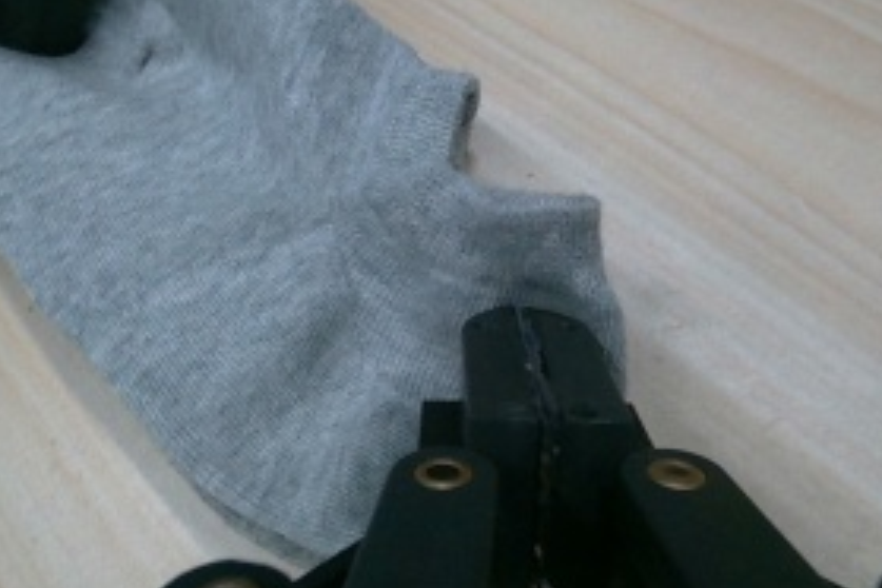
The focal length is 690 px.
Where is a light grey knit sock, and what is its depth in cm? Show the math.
Location: (241, 222)
Endpoints: (98, 369), (441, 74)
Size in pixels = sqrt((441 - 98)^2 + (369 - 74)^2) = 452 px
Real size: about 7.6 cm
Depth = focal length * real size / size in pixels = 690 * 7.6 / 452 = 11.6 cm
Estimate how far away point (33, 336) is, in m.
0.139
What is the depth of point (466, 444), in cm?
7.7
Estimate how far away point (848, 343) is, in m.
0.116
